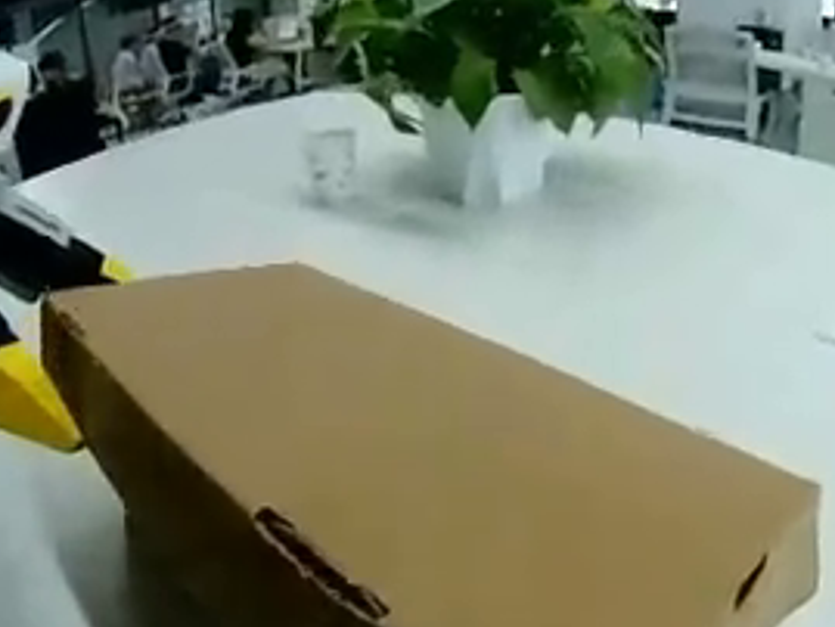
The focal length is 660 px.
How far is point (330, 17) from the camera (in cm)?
61.2
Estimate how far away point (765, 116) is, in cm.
296.2
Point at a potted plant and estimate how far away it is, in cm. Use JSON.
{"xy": [513, 41], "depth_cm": 58.3}
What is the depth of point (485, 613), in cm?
10.6
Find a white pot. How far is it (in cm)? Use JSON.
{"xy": [491, 162], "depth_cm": 69.4}
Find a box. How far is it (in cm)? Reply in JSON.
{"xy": [423, 523], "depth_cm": 12.6}
